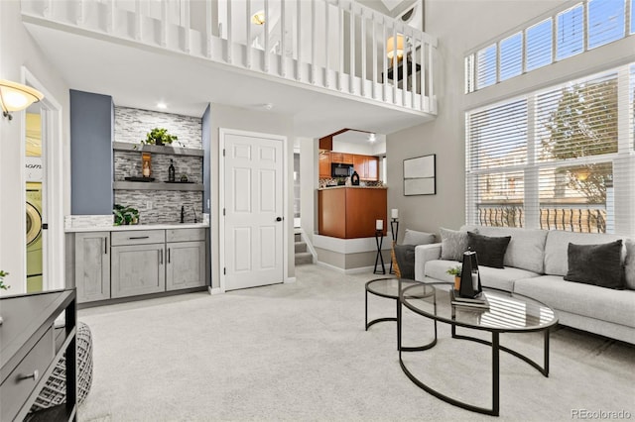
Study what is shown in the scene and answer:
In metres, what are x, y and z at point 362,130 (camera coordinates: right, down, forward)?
(0.81, -1.46, 5.53)

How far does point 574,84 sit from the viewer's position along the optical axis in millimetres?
3188

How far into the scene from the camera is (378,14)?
400cm

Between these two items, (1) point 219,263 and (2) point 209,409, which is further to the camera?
(1) point 219,263

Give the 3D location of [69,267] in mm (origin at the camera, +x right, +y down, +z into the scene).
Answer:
(-2739, 631, 3393)

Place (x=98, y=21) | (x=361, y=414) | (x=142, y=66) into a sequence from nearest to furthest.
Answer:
1. (x=361, y=414)
2. (x=98, y=21)
3. (x=142, y=66)

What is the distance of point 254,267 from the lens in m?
4.33

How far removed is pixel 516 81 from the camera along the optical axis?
3668mm

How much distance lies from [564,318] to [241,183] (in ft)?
12.2

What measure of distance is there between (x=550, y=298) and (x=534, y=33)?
302 cm

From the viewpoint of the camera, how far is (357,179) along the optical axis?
5.61 m

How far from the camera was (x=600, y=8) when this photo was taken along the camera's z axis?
2996 millimetres

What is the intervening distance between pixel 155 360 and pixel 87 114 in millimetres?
3085

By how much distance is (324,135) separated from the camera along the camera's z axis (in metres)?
5.94

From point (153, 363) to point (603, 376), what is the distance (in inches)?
120

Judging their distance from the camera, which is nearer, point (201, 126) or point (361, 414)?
point (361, 414)

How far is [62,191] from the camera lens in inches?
129

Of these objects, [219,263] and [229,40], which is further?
[219,263]

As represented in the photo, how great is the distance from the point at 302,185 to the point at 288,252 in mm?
2315

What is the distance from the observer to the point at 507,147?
12.6 ft

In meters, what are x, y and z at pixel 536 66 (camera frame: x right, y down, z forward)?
(2.50, -1.65, 3.51)

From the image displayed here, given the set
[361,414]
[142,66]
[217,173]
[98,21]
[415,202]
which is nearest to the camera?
[361,414]

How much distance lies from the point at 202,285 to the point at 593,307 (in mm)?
4040
